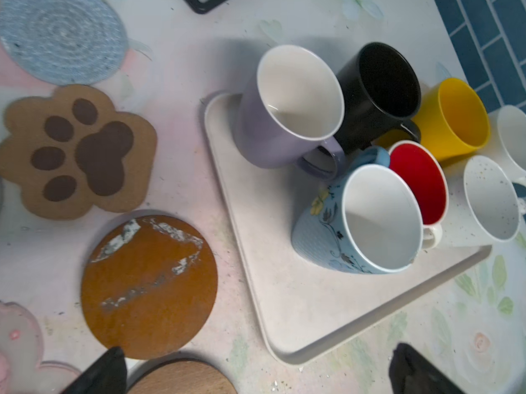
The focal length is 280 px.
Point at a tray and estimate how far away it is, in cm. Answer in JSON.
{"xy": [300, 312], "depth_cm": 29.2}
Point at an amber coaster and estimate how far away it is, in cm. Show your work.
Location: (149, 286)
Edges: (87, 258), (210, 313)
Size in pixels = √((210 − 87)² + (313 − 258)²) = 135 px
Real size ≈ 11.0 cm
Depth = focal length × real size ÷ size in pixels = 280 × 11.0 ÷ 135 = 22.8 cm
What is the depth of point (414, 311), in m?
0.351
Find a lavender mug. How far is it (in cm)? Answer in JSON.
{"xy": [270, 129], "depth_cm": 24.2}
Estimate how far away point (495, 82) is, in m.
0.543
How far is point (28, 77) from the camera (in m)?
0.248
